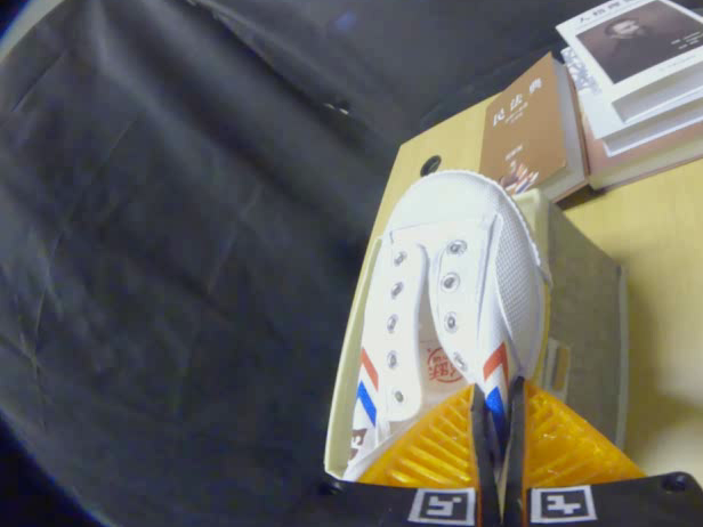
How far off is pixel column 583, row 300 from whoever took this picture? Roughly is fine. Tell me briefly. Approximately 22 cm.
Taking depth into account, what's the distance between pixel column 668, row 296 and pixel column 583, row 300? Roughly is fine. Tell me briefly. Around 12 cm.
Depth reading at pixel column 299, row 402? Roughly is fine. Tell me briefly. About 81 cm from the camera.
